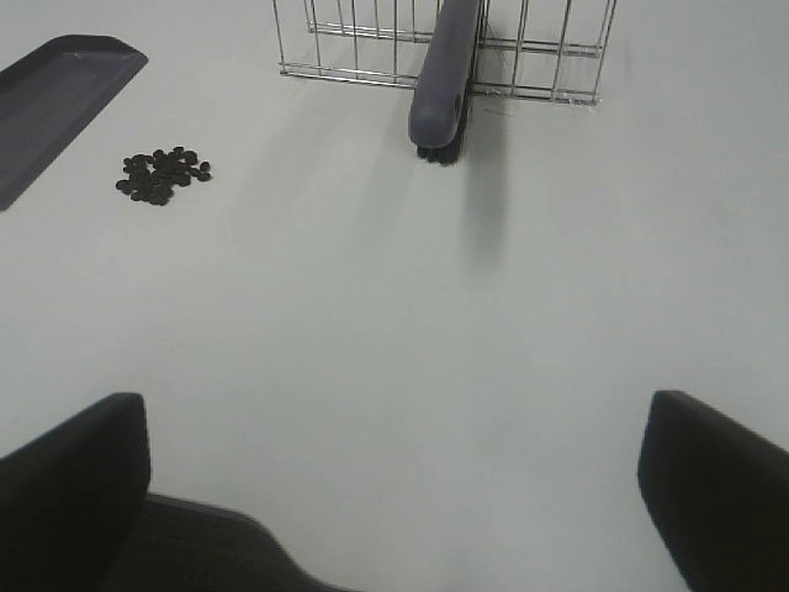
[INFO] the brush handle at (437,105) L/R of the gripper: right
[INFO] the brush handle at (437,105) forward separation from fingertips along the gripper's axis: 9.9 inches
